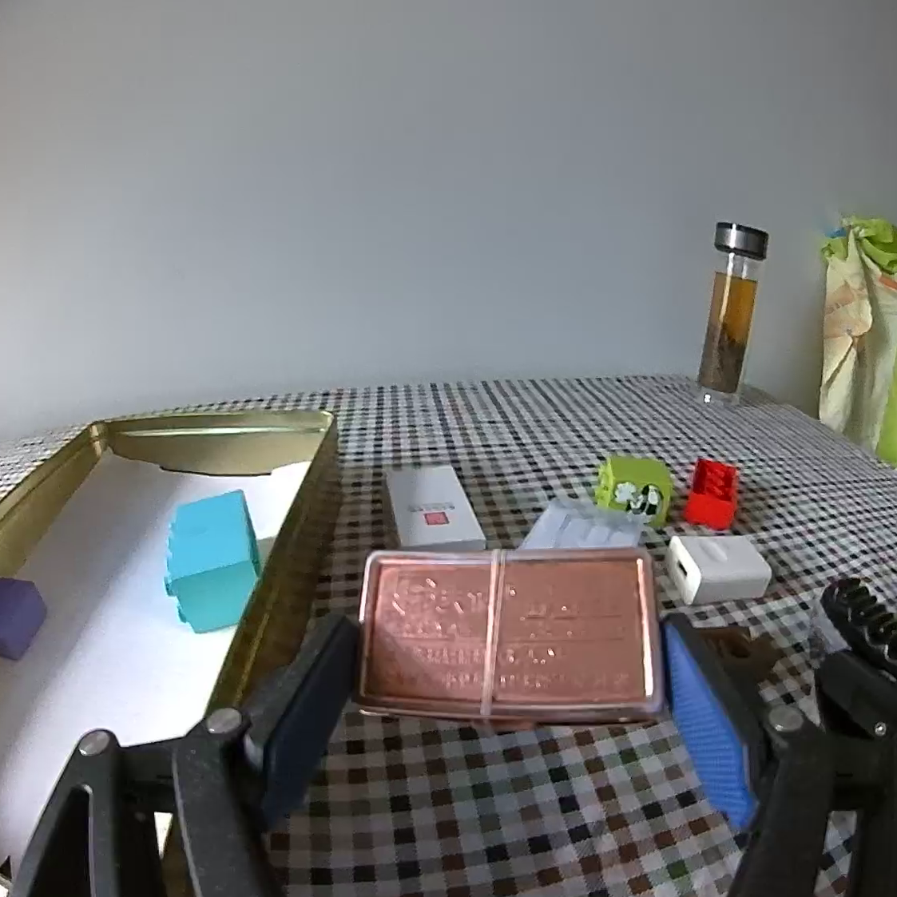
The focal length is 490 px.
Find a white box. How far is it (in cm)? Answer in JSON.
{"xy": [427, 508], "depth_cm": 24.6}
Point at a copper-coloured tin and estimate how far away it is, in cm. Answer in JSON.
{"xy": [489, 634], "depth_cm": 10.9}
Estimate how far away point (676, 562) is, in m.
0.245
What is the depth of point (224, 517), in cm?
20.2
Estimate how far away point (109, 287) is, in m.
0.353
